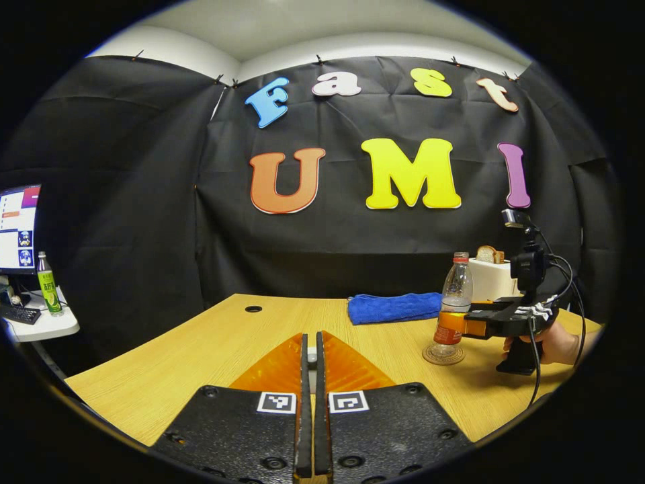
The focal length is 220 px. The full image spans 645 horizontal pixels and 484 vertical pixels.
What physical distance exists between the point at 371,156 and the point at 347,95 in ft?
1.30

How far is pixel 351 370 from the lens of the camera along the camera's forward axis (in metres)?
0.09

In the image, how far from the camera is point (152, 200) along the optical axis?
1.999 ft

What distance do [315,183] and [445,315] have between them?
2.159 feet

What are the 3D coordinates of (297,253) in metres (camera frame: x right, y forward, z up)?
(-0.090, 0.764, -0.048)

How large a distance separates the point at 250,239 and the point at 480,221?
86.9 centimetres

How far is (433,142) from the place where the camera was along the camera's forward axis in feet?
2.17

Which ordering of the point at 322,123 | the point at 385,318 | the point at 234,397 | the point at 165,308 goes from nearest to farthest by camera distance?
the point at 234,397, the point at 385,318, the point at 165,308, the point at 322,123

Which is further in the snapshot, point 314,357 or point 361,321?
point 361,321

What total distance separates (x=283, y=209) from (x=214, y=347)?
1.938ft

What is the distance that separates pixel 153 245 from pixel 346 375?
0.83 metres

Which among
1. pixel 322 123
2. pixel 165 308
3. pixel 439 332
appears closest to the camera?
pixel 439 332

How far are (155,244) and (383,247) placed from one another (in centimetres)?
83.1

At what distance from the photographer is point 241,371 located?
0.932 ft

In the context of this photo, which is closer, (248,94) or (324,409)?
(324,409)

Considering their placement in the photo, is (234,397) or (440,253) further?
(440,253)

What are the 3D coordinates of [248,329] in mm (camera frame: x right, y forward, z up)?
(-179, 462, -243)

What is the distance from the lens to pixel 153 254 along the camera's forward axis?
61.4 cm

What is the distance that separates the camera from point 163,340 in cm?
32.3

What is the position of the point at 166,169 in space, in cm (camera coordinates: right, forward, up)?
(-62.5, 65.4, 34.0)

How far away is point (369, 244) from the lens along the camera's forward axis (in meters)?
0.72

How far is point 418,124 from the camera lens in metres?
0.68

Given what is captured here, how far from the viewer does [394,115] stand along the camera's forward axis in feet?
2.31
